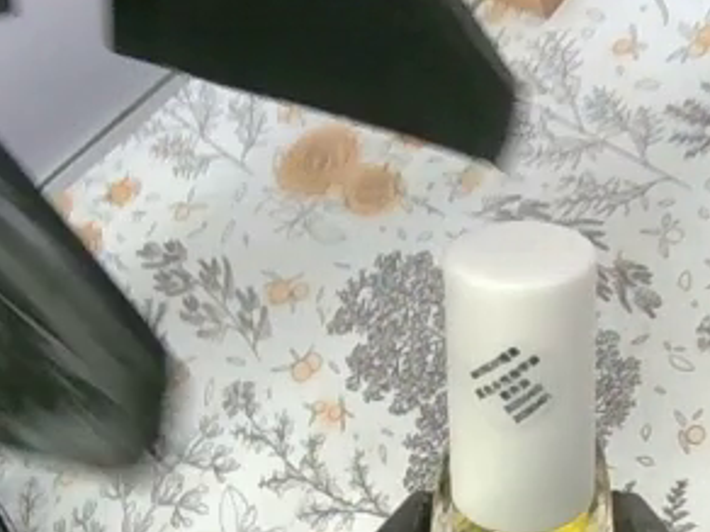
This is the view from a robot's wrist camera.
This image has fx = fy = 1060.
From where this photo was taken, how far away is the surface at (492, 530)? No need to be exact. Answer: It's about 0.11 meters away.
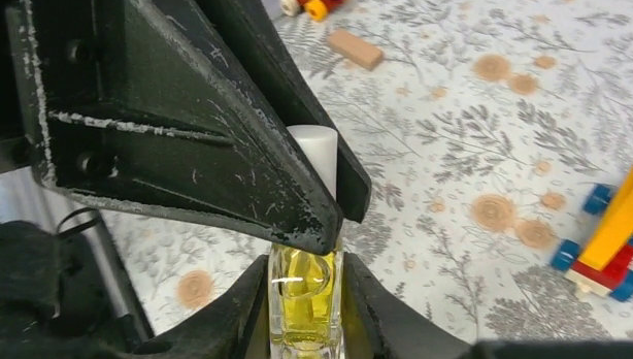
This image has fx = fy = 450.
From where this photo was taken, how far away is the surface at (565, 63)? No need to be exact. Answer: It's about 0.50 meters away.
